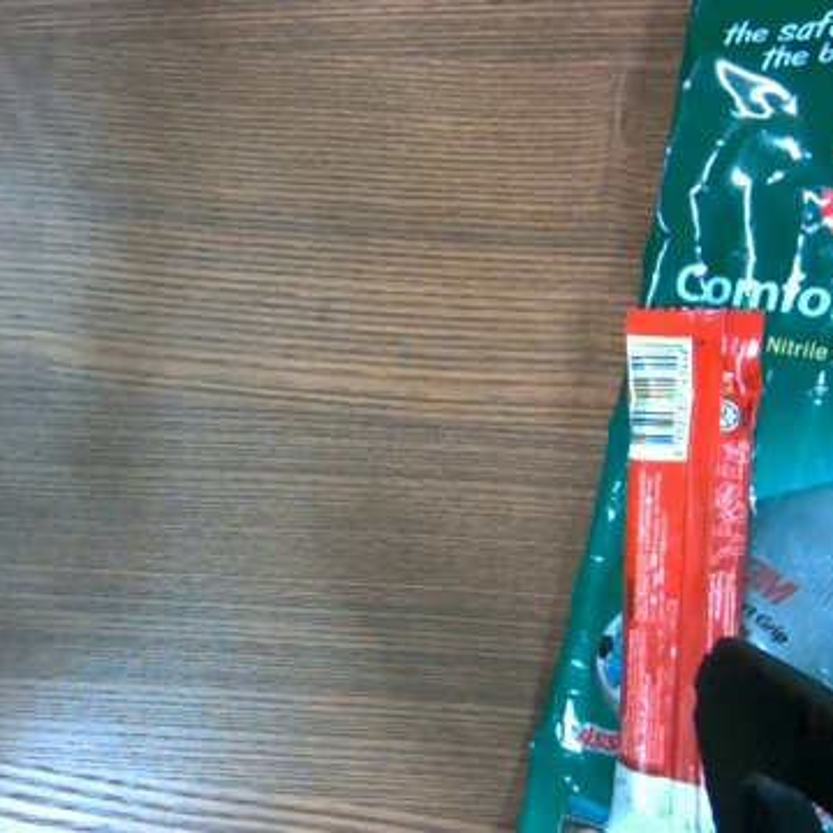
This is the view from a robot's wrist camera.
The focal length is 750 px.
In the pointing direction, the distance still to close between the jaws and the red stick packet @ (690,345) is 10.9 centimetres.
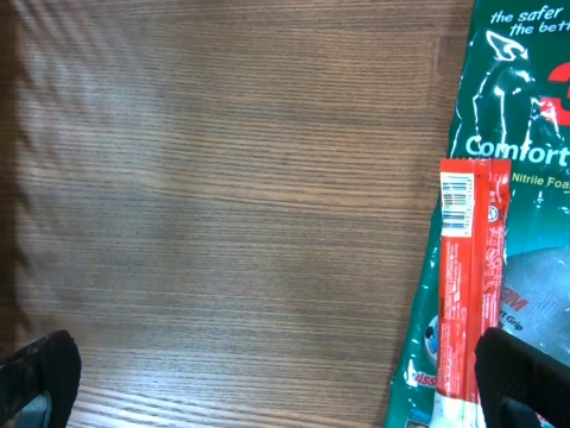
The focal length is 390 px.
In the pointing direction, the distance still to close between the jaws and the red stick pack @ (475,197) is 10.4 centimetres.
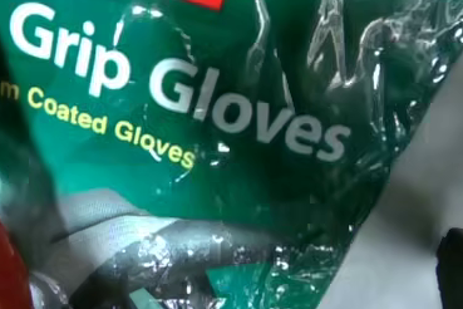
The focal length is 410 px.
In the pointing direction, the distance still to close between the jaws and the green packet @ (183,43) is 1.7 centimetres.
